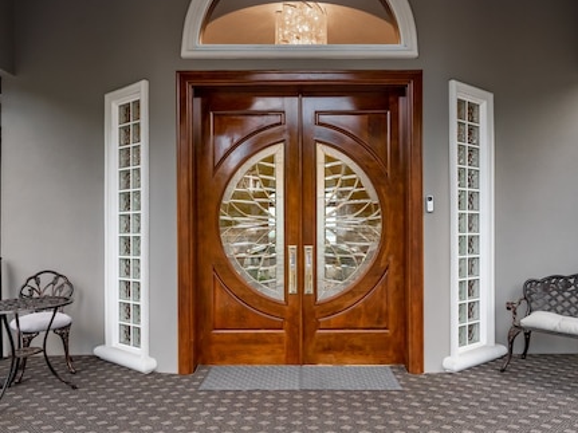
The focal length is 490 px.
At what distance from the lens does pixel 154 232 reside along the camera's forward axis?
4.02m

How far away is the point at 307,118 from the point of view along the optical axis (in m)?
4.19

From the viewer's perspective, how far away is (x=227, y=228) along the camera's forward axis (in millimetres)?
4235

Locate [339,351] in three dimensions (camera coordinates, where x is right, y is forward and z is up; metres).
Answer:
(0.44, 4.13, -1.16)

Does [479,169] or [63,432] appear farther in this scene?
[479,169]

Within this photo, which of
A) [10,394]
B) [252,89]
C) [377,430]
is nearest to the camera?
[377,430]

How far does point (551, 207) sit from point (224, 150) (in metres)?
2.95

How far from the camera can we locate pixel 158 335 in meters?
3.98

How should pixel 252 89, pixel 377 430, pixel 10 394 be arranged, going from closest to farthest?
pixel 377 430 → pixel 10 394 → pixel 252 89

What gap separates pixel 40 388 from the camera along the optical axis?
11.9ft

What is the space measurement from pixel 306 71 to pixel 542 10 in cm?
219

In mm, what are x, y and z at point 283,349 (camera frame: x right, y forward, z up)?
(-45, 4143, -1142)

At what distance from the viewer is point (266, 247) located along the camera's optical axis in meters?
4.22

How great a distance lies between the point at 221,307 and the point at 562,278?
293cm

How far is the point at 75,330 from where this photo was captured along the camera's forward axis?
4393mm

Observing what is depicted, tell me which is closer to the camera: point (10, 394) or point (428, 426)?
point (428, 426)

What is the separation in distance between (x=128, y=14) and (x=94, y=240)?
1975 millimetres

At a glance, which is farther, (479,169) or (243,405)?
(479,169)

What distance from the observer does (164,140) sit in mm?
4005

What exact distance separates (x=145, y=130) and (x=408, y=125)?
216cm

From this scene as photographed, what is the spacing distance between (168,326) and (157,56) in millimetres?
2218

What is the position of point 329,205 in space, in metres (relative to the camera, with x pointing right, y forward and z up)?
(0.35, 4.20, 0.09)

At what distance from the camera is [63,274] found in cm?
440
